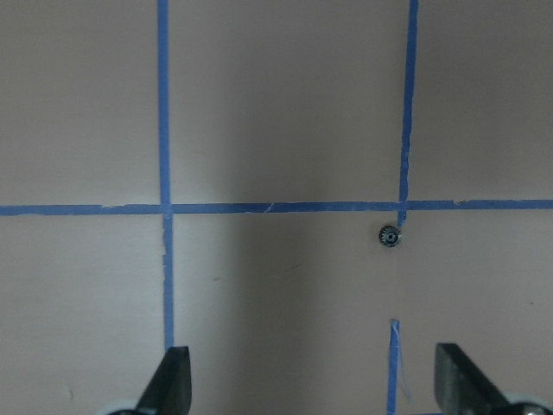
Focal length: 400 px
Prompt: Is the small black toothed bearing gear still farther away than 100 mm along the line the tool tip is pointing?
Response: Yes.

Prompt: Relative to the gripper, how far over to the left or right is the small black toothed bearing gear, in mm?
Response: Right 102 mm.

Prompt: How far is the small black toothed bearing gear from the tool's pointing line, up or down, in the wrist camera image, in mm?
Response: Up 2 mm.

